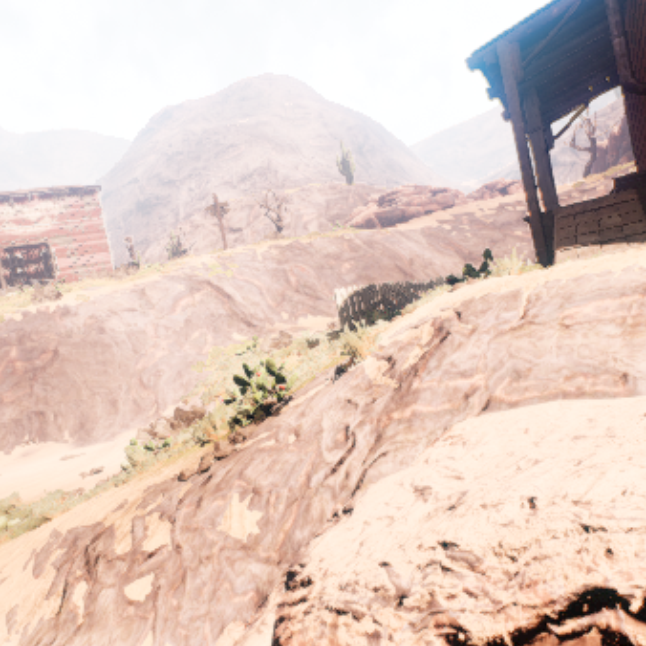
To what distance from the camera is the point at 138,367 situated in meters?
22.1

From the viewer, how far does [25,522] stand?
8971 mm

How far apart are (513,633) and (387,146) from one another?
84.3m

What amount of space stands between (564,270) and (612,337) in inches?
45.2

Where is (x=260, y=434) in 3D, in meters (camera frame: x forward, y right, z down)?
(5.83, -0.63, 1.09)

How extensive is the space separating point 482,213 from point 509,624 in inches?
1506

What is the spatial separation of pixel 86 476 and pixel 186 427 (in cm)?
419

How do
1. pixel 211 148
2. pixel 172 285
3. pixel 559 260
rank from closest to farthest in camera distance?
1. pixel 559 260
2. pixel 172 285
3. pixel 211 148

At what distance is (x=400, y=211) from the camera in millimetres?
41899

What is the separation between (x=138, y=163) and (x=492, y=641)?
3276 inches

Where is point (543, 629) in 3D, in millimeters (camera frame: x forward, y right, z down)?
(1654, 573, 815)

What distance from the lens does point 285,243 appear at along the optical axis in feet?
98.1

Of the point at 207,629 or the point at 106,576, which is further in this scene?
the point at 106,576

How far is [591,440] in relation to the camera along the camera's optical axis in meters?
2.72

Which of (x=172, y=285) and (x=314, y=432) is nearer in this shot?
(x=314, y=432)

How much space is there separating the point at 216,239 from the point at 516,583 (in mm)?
55519

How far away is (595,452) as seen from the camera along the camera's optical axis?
2.57 metres

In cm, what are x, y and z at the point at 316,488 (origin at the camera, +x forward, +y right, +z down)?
(433, -7, 119)

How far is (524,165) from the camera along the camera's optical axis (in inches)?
392

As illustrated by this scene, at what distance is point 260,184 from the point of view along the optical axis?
65.9 metres

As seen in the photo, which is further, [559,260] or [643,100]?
[643,100]

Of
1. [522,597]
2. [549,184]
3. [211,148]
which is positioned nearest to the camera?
[522,597]

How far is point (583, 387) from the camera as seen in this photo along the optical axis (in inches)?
145
